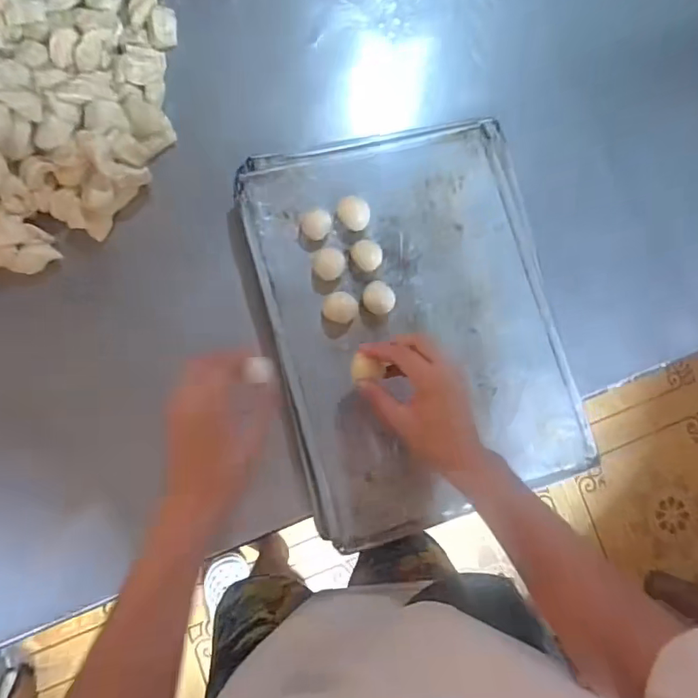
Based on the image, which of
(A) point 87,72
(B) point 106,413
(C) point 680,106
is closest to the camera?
(A) point 87,72

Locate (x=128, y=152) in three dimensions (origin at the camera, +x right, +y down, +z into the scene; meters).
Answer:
(-0.255, -0.227, 0.553)

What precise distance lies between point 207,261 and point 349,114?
0.296 meters

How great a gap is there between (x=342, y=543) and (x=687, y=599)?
127.5 centimetres

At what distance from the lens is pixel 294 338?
553 millimetres

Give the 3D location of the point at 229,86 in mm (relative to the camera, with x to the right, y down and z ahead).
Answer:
(-162, -357, 654)

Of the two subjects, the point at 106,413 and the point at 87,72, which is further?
the point at 106,413

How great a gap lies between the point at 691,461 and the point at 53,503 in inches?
68.00

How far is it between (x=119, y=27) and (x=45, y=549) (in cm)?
71.9

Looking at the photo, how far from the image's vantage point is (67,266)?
1.976ft

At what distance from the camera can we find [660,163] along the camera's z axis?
64.9 centimetres

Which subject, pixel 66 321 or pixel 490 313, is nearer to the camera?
pixel 490 313

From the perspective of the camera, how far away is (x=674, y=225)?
65.7 centimetres

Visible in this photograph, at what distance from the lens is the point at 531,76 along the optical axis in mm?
679

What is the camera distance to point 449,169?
2.017 feet

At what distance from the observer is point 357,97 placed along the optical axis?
27.06 inches

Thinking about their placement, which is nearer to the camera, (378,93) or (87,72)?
(87,72)

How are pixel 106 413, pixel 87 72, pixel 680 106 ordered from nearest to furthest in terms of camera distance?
pixel 87 72, pixel 680 106, pixel 106 413

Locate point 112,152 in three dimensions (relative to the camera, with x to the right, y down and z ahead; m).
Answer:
(-0.264, -0.220, 0.535)

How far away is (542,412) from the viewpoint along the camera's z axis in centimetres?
59.1

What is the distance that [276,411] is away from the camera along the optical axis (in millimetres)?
553

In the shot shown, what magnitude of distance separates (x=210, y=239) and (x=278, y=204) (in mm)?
181

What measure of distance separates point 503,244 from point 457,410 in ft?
0.854
